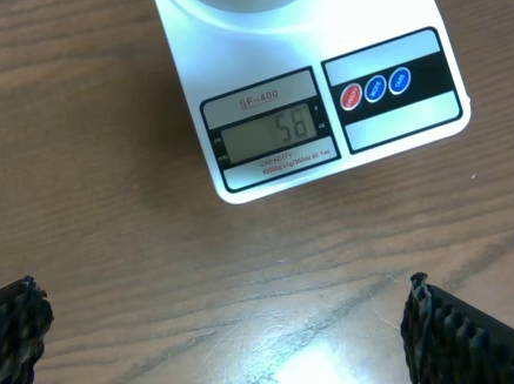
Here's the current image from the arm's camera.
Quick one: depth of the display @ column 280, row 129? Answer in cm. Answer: 22 cm
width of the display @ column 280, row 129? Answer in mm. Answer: 20 mm
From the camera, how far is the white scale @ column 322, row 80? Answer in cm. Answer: 22 cm
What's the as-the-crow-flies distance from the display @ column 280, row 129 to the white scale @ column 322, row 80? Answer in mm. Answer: 37 mm
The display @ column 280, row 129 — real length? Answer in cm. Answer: 5 cm
